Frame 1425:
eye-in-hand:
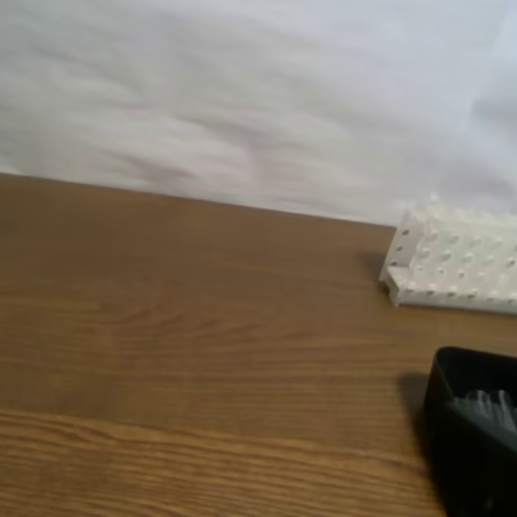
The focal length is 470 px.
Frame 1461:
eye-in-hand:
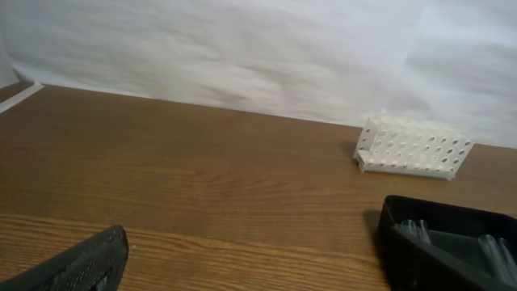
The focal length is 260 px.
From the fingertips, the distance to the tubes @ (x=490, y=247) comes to 15.9 in.
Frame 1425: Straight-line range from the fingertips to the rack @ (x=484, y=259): 17.6 in.
